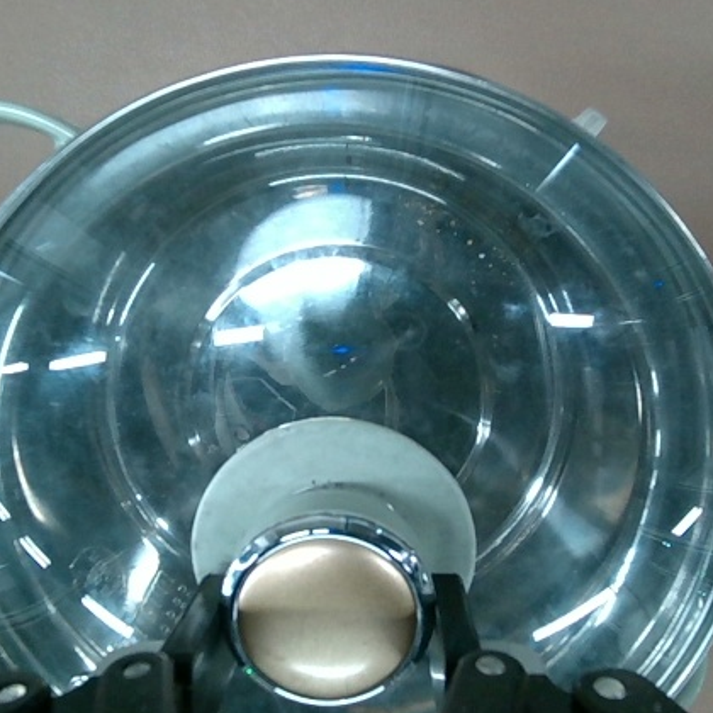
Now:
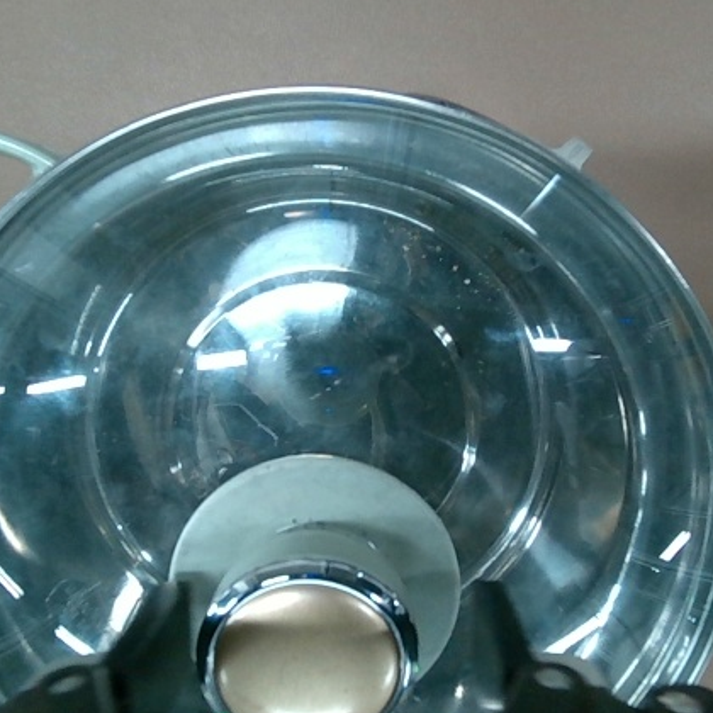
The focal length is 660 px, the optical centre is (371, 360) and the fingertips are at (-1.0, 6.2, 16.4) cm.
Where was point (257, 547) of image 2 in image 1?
[277, 506]
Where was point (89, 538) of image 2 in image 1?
[110, 508]
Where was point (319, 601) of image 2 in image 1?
[339, 556]
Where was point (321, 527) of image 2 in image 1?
[340, 487]
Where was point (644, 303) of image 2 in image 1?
[659, 270]
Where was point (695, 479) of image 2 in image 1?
[708, 451]
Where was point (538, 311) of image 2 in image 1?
[553, 281]
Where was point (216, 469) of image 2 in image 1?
[233, 444]
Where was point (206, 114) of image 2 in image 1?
[221, 84]
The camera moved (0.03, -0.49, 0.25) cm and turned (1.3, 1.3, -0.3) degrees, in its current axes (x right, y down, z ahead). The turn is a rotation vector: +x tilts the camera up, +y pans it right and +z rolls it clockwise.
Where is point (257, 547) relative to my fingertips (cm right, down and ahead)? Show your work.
In image 1: (277, 506)
Lens distortion: small
With the camera's turn undone = (277, 506) rotated by (-1.3, -1.3, 0.3) degrees = (260, 522)
Parallax in y = 522 - 547 = -25 px
Pixels from centre = 522 - 360 = 162 px
Depth = (focal length × move down - pixels from centre × move ahead) / parallax = (660 × (-0.49) - 162 × 0.25) / (-25) = (-323.4 - 40.5) / (-25) = -363.9 / (-25) = 14.6 cm
Right of the camera = (x - centre x) × depth / focal length = (257 - 371) × 14.6 / 660 = -2.5 cm
Down from the camera = (y - centre y) × depth / focal length = (547 - 360) × 14.6 / 660 = 4.1 cm
From the fingertips = (right, down, depth) - fingertips = (-2.5, 4.1, 14.6) - (-1.0, 6.2, 16.4) = (-1.5, -2.1, -1.8) cm
Would the fingertips close on that exact spot? no
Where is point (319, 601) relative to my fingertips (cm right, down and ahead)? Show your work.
In image 1: (339, 556)
Lens distortion: small
With the camera's turn undone = (339, 556) rotated by (-1.3, -1.3, 0.3) degrees = (323, 572)
Parallax in y = 572 - 601 = -29 px
Pixels from centre = 572 - 360 = 212 px
Depth = (focal length × move down - pixels from centre × move ahead) / parallax = (660 × (-0.49) - 212 × 0.25) / (-29) = (-323.4 - 53) / (-29) = -376.4 / (-29) = 13.0 cm
Right of the camera = (x - centre x) × depth / focal length = (319 - 371) × 13.0 / 660 = -1.0 cm
Down from the camera = (y - centre y) × depth / focal length = (601 - 360) × 13.0 / 660 = 4.7 cm
From the fingertips = (right, down, depth) - fingertips = (-1.0, 4.7, 13.0) - (-1.0, 6.2, 16.4) = (0.0, -1.5, -3.4) cm
Would the fingertips close on that exact spot? maybe
